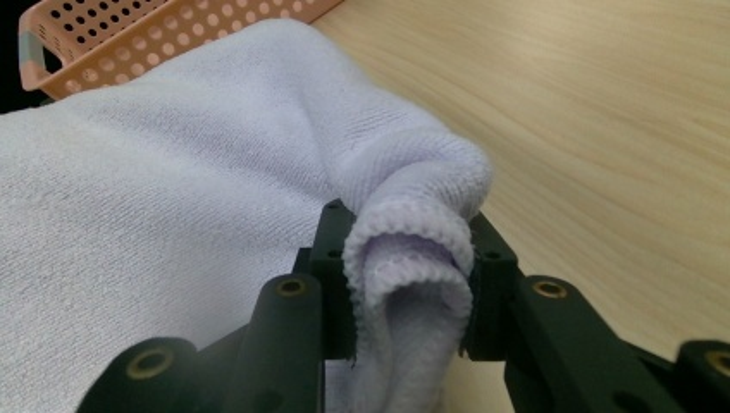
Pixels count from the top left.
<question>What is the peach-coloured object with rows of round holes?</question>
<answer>It is a plastic basket.</answer>
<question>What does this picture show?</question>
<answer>A black robotic gripper is pinching a pale, whitish-lavender towel above a light wood-grain surface, with a peach-coloured perforated basket behind it.</answer>
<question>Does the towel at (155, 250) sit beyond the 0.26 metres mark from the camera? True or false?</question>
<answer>False</answer>
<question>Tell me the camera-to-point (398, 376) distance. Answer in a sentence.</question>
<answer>From the viewpoint of this photo, point (398, 376) is 0.084 metres away.</answer>
